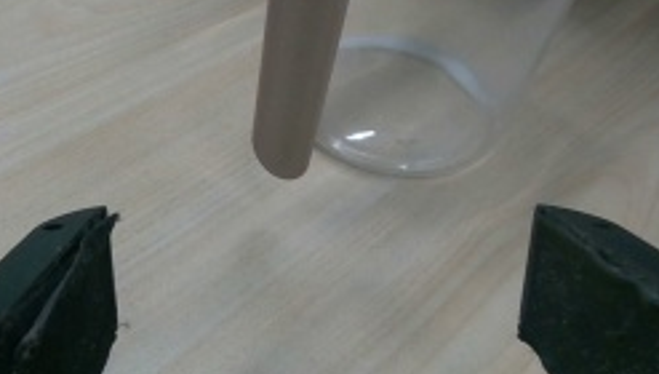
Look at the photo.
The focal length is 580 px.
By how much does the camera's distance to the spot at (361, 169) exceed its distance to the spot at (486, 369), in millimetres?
about 38 mm

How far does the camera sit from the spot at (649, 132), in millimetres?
about 220 mm

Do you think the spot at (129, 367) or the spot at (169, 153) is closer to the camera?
the spot at (129, 367)

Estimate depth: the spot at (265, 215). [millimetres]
about 170 mm

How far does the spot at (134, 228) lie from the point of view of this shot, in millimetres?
about 160 mm

